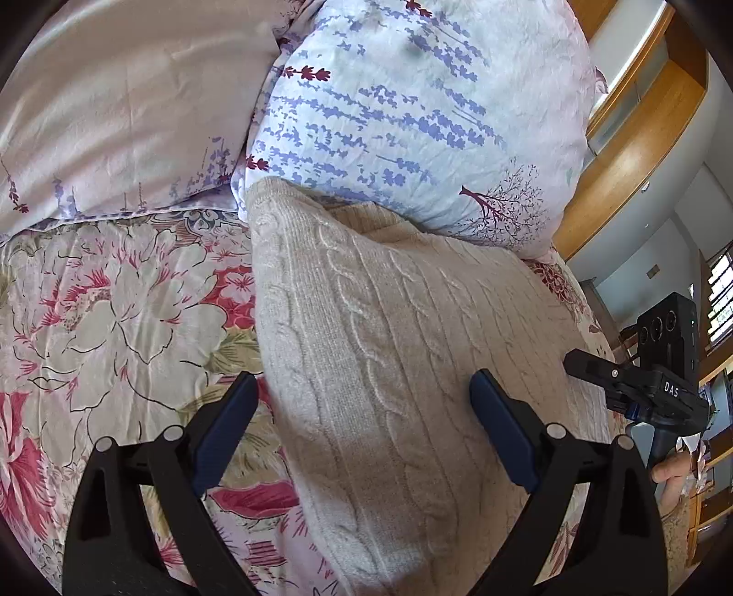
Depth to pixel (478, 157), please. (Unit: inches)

It's about 7.1 inches away.

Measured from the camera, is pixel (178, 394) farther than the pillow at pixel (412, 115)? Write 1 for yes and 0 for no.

0

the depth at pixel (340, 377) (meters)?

0.100 meters.

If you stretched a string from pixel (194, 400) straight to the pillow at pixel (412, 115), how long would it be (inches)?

Looks like 7.9 inches.

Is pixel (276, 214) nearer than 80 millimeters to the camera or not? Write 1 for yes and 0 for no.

0

